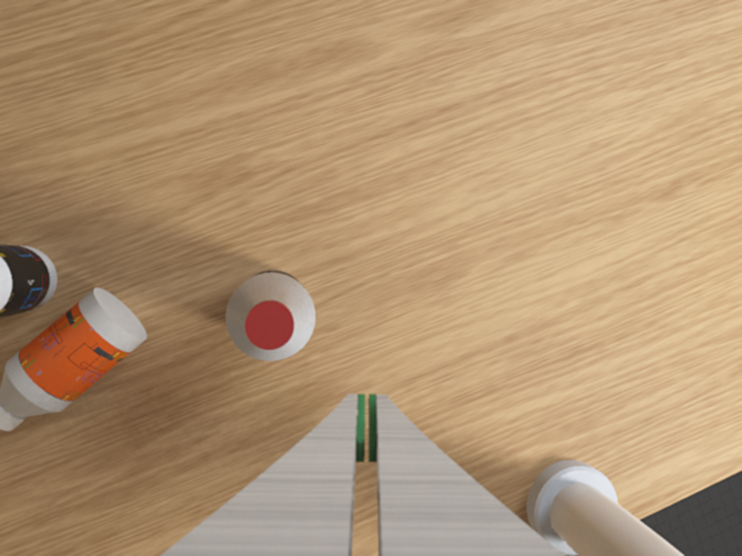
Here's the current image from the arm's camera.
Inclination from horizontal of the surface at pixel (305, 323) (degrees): 61
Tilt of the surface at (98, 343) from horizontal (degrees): 18
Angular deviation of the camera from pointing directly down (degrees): 10
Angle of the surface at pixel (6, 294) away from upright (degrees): 0
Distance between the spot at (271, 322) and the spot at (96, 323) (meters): 0.18
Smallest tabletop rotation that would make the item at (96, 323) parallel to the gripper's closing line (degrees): 42
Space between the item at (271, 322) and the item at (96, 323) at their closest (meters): 0.08
